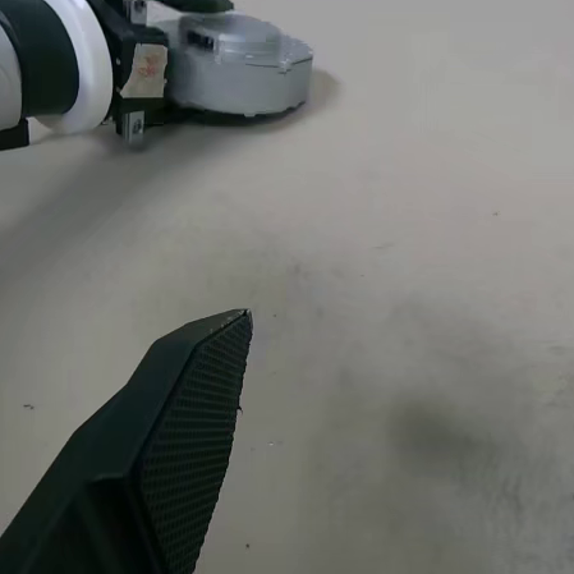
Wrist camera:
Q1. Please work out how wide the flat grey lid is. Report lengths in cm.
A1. 7.2 cm

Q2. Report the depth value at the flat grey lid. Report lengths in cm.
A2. 24.9 cm

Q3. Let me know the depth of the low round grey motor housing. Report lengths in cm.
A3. 26.1 cm

